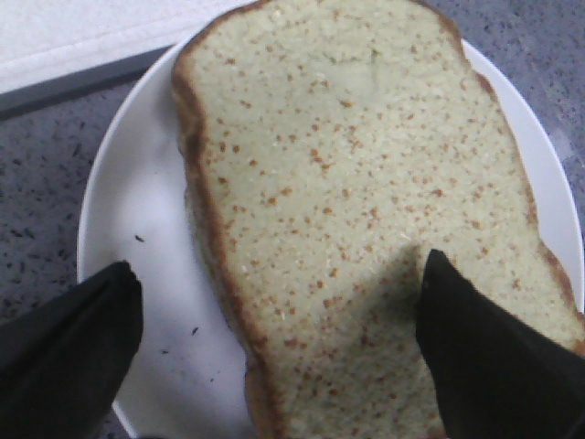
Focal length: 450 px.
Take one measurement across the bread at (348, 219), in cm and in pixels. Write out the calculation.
True span ~ 10.7 cm
Edge pixels: (208, 263), (521, 166)
Span in pixels = sqrt((521 - 208)**2 + (263 - 166)**2) = 328 px
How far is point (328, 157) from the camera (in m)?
0.129
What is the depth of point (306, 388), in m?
0.118
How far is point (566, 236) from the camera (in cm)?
18.1
